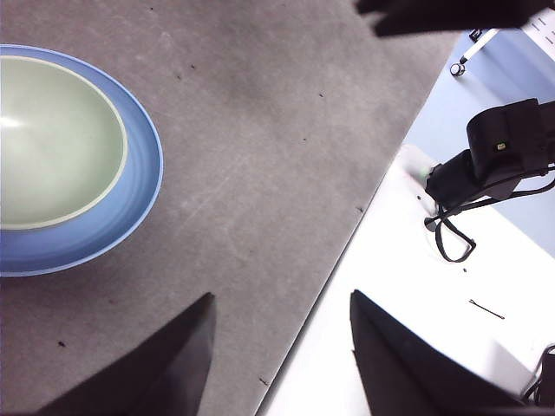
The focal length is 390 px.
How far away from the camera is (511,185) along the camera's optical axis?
0.42m

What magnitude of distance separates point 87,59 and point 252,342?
1.020 feet

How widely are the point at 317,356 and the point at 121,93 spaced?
0.30 m

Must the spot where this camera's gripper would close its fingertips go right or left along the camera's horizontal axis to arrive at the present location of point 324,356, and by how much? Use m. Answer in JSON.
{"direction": "right", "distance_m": 0.037}

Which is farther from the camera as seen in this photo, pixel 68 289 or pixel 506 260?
pixel 506 260

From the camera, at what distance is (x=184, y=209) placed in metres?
0.37

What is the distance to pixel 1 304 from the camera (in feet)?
0.91

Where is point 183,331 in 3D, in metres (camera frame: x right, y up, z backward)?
(-0.024, -0.030, -0.095)

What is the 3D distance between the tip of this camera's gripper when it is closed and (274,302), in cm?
25.2

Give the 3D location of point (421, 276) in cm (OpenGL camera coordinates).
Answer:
(15.9, -8.0, -45.9)

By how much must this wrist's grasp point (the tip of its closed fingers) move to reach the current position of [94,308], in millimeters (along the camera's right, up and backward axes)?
(-146, -47, -179)

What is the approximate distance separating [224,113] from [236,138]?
0.03 m

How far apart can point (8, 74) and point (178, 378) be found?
32.9cm

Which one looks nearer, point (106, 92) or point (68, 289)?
point (68, 289)

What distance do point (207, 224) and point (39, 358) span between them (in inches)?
6.46

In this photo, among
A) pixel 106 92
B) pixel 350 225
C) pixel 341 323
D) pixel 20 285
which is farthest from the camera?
pixel 350 225

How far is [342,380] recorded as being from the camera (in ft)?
1.20

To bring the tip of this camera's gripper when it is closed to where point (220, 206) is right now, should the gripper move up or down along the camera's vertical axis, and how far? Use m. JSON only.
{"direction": "up", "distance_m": 0.031}

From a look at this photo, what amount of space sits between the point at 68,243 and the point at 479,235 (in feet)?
1.60

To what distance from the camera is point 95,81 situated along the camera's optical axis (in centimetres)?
35.0

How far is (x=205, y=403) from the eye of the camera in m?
0.31

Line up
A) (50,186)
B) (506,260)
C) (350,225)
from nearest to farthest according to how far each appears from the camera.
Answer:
(50,186) → (350,225) → (506,260)

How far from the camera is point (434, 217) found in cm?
50.2

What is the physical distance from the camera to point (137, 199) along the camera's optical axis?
32.7 centimetres

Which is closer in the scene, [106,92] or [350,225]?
[106,92]

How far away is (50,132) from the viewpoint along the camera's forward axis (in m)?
0.34

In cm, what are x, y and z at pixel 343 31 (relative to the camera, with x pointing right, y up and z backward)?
(8.9, 26.3, -58.7)
